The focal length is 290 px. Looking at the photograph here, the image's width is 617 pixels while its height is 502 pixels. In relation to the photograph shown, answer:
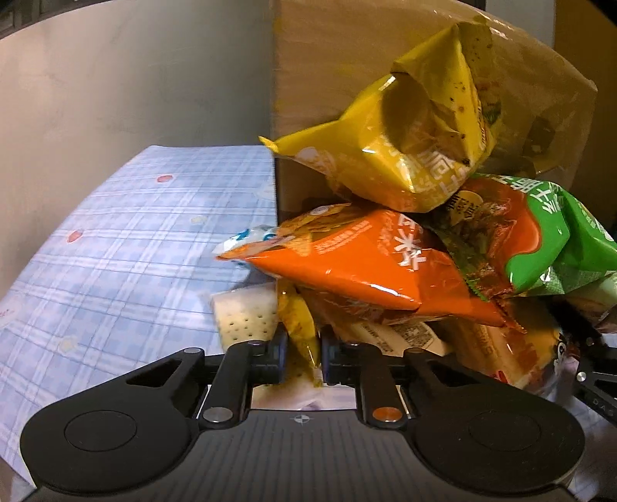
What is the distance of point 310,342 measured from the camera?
12.5 cm

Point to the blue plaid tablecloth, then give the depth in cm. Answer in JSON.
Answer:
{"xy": [115, 239], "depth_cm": 27.9}

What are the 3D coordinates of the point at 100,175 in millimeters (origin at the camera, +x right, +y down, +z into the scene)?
(-759, -302, 850)

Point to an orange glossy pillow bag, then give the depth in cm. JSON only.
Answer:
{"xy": [347, 266], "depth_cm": 12.1}

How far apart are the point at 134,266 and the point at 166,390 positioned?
225mm

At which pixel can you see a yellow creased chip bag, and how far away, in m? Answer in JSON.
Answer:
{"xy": [405, 154], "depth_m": 0.132}

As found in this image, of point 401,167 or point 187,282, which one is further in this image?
point 187,282

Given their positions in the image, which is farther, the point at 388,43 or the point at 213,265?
the point at 213,265

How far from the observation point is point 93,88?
66.3cm

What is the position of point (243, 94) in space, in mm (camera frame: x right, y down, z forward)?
(-283, -773, 1199)

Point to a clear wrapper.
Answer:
[242, 317]

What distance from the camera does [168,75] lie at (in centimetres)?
87.1

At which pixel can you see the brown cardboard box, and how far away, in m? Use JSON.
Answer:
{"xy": [347, 76], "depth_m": 0.167}

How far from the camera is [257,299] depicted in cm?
21.2

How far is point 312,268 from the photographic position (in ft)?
0.385

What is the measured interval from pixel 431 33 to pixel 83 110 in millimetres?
1067

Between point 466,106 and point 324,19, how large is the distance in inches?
4.30

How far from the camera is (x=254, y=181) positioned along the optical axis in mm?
385

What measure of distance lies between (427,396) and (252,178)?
37.2 centimetres

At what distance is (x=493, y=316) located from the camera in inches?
4.67

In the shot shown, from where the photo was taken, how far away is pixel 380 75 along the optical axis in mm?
164

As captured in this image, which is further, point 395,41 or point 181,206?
point 181,206

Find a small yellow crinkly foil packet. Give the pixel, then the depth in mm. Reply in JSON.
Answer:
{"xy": [299, 324], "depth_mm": 129}
